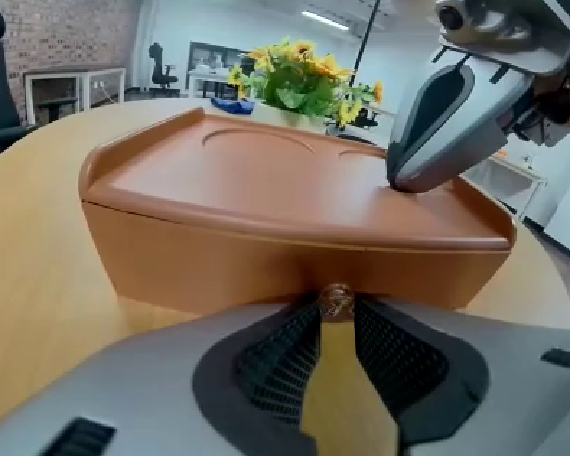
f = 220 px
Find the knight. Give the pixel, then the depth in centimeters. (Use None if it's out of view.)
None
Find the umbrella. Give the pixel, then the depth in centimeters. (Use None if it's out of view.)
None
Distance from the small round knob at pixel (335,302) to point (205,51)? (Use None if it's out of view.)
I get 605.5 cm.
